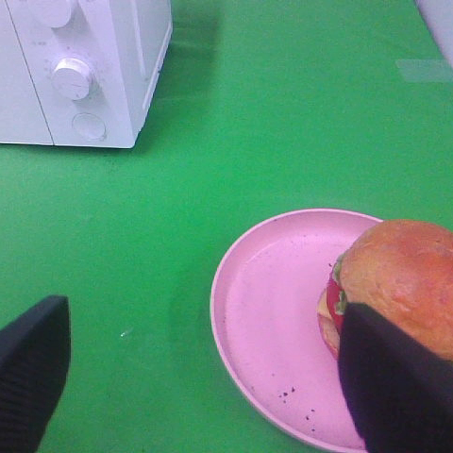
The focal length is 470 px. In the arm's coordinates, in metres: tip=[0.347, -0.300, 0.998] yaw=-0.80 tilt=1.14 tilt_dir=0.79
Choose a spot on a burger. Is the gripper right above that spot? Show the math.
Burger: at (419, 279)
Going straight down, the gripper lands: below the image
Offset right in the image: about 0.134 m
Offset up in the image: about 0.119 m
Image right, in the arm's axes = (cos(yaw), sin(yaw)) = (cos(-0.80), sin(-0.80)) = (0.697, -0.717)
Image up, in the arm's axes = (-sin(yaw), cos(yaw)) = (0.717, 0.697)
Move = offset right * image right + offset up * image up = 0.134 * (0.697, -0.717) + 0.119 * (0.717, 0.697) = (0.179, -0.013) m
Goal = tip + move = (0.347, -0.300) + (0.179, -0.013) = (0.526, -0.313) m
Length of the move = sqrt(0.179^2 + (-0.013)^2) = 0.179 m
Lined up (within 0.02 m)? 0.179 >= 0.02, so no
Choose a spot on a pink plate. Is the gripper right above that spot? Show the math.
Pink plate: at (271, 311)
Going straight down, the gripper lands: below the image
Offset right in the image: about 0.050 m
Offset up in the image: about 0.155 m
Image right, in the arm's axes = (cos(yaw), sin(yaw)) = (cos(-0.80), sin(-0.80)) = (0.697, -0.717)
Image up, in the arm's axes = (-sin(yaw), cos(yaw)) = (0.717, 0.697)
Move = offset right * image right + offset up * image up = 0.050 * (0.697, -0.717) + 0.155 * (0.717, 0.697) = (0.146, 0.072) m
Goal = tip + move = (0.347, -0.300) + (0.146, 0.072) = (0.493, -0.228) m
Length of the move = sqrt(0.146^2 + 0.072^2) = 0.163 m
Lined up (within 0.02 m)? 0.163 >= 0.02, so no
